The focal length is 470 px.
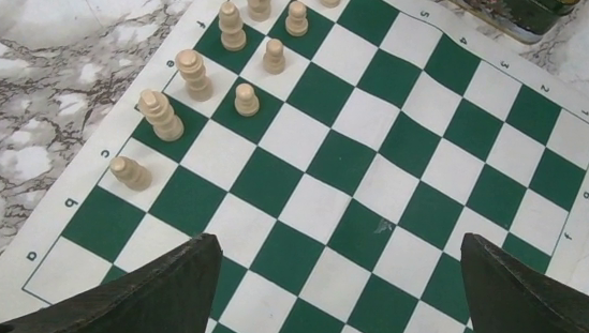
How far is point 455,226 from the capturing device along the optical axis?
31.3 cm

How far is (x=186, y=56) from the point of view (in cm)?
28.7

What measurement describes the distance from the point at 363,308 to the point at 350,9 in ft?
0.719

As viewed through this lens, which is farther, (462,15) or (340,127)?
(462,15)

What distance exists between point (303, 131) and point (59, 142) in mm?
156

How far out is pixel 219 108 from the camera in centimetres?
33.0

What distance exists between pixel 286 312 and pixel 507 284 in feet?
0.712

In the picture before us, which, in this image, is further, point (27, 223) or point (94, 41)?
point (94, 41)

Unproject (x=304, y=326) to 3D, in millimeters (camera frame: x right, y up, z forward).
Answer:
(7, -102, 294)

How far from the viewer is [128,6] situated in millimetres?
348

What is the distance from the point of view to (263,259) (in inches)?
12.00

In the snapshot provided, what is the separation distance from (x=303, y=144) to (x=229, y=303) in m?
0.116

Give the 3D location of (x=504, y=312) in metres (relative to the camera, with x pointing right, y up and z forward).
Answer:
(0.048, -0.033, 0.099)

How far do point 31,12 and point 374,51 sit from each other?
0.237m

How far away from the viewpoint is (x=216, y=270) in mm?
149

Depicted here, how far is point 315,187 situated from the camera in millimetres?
317

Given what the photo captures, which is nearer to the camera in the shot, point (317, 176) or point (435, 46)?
point (317, 176)

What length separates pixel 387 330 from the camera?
0.295m

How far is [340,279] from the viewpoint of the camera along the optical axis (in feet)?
0.992

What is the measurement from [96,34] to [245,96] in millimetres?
119

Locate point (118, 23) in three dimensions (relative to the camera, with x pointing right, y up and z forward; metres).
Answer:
(-0.120, 0.099, 0.345)
